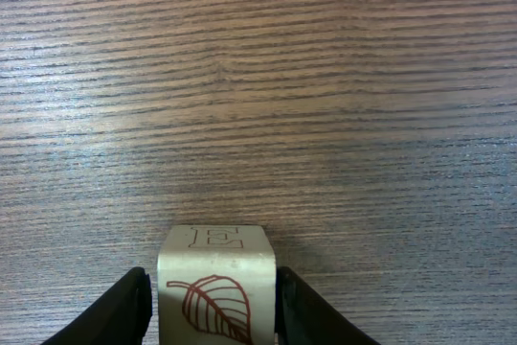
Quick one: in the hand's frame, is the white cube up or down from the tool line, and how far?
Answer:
up by 0.018 m
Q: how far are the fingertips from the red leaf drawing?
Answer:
0.018 m
